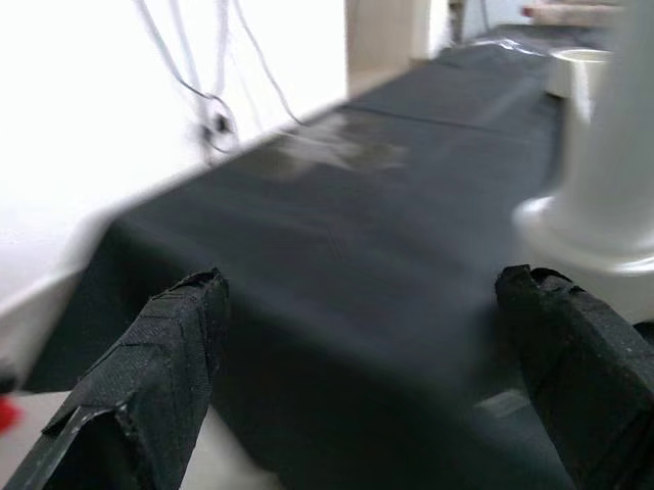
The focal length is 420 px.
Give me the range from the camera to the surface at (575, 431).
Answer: roughly 2.9 inches
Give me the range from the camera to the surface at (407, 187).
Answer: roughly 11.1 inches
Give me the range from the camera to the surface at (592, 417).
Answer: roughly 2.7 inches
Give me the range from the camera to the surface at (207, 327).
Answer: roughly 3.4 inches
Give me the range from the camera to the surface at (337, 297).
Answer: roughly 7.5 inches
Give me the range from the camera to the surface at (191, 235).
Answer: roughly 8.9 inches
